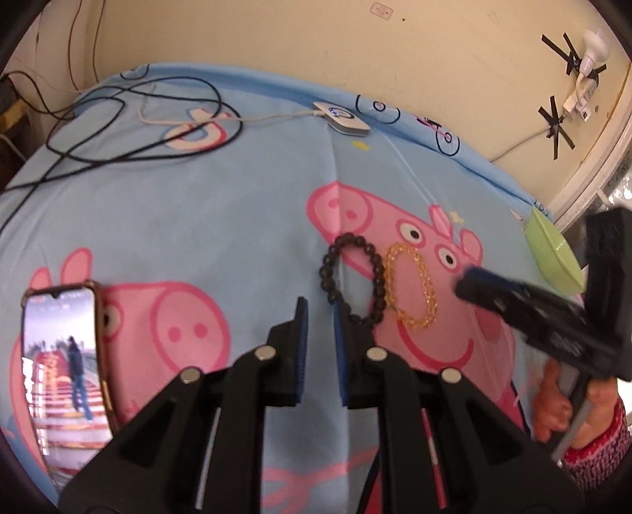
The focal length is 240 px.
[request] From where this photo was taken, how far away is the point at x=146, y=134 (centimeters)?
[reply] Estimated at 18.8 cm.
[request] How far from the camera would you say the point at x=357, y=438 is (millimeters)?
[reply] Roughly 99 mm.
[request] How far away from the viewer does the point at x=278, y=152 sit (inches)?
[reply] It's about 8.8 in away.
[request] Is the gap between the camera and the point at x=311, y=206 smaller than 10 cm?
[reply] No
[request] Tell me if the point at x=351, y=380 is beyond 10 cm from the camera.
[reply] No
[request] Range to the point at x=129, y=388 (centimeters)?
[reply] It's about 7.8 cm away.
